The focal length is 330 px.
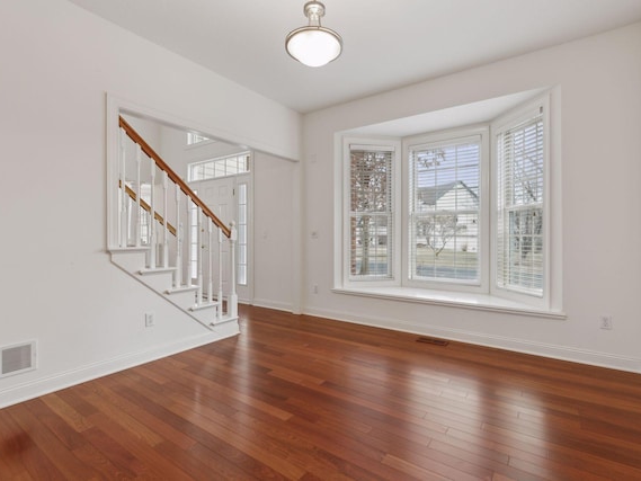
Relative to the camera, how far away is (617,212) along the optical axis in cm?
270

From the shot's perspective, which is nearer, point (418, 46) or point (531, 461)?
point (531, 461)

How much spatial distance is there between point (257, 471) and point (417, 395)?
3.98ft

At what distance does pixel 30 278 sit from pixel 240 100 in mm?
2600

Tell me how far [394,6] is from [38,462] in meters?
3.57

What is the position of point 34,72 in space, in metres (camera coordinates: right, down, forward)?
(-1.99, -1.17, 2.33)

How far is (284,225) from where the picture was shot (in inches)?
196

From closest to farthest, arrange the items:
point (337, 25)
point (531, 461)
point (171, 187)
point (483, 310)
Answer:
point (531, 461) < point (337, 25) < point (483, 310) < point (171, 187)

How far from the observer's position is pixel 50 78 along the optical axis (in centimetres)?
239

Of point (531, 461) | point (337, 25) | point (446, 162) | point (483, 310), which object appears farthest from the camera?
point (446, 162)

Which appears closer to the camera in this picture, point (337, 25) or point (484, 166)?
point (337, 25)

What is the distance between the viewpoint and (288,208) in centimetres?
490

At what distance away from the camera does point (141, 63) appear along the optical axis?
9.49ft

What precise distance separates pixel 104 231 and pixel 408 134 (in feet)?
12.0

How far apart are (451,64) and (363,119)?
3.87ft

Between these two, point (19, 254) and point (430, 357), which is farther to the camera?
point (430, 357)

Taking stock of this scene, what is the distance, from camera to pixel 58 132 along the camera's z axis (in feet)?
7.98

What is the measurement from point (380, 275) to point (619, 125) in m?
2.86

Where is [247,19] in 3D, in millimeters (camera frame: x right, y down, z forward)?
(-583, -1770, 2639)

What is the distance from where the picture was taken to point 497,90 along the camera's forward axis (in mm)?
3211

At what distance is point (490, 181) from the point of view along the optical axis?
12.7ft

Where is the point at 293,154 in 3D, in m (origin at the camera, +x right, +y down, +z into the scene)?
(-0.37, -1.19, 4.56)

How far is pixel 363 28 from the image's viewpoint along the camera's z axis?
8.99ft
